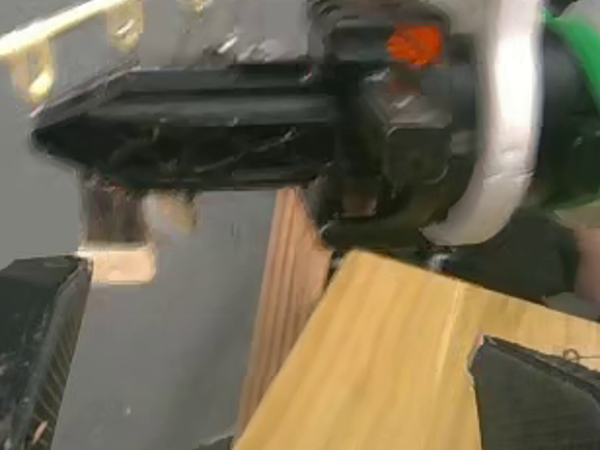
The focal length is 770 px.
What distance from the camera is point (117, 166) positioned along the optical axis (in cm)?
17.1

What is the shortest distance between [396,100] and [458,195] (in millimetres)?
32

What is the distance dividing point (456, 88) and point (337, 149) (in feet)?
0.096

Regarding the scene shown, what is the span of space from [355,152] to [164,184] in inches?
1.75

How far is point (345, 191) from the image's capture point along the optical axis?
0.183 meters

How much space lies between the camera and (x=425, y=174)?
17.5 centimetres

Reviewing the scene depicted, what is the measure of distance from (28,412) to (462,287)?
57.8 cm

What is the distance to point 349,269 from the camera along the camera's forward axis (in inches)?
25.49

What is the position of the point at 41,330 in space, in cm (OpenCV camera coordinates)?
(-2.5, 1.0, 7.2)

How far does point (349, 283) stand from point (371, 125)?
465 mm

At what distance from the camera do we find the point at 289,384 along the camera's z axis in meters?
0.525

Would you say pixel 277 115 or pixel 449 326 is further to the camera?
pixel 449 326

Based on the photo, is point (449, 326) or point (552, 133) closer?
point (552, 133)

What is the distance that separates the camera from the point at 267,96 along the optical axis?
0.174m

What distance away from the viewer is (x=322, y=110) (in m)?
0.176

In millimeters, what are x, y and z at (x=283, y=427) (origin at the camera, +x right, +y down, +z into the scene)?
(-11, 130, 481)

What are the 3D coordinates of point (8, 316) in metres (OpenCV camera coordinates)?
(-0.029, 0.009, 0.073)

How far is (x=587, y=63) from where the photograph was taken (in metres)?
0.191

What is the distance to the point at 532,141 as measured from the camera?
0.183m

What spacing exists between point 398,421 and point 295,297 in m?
0.128
